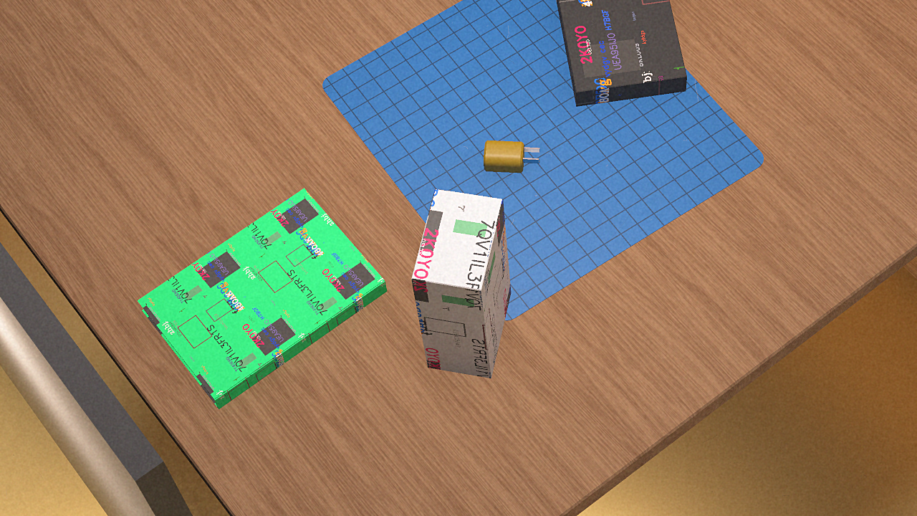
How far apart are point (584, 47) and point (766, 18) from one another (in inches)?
7.98

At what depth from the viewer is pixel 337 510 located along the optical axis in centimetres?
166.8

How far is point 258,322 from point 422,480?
0.741 feet

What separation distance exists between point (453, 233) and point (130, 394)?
1.00m

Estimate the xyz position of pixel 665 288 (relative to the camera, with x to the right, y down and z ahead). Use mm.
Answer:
(202, 30, 1759)

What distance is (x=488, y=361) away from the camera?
1.69 meters

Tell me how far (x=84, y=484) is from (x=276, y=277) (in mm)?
772

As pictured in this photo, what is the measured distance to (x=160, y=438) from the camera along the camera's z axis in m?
2.44

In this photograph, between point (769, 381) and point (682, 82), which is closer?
point (682, 82)

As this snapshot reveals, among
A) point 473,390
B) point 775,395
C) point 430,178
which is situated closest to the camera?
point 473,390

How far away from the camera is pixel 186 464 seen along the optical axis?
2.41 meters

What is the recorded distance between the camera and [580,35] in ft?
6.16

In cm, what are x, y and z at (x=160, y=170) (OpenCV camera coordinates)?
(-30.8, -9.1, 186.5)

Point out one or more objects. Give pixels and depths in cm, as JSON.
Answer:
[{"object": "charger", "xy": [506, 156], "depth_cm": 181.3}, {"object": "box", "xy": [463, 282], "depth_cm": 157.1}]

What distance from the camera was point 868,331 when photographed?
2443 mm

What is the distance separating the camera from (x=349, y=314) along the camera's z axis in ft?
5.78

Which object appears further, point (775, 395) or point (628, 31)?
point (775, 395)

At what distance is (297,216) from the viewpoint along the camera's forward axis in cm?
180.1
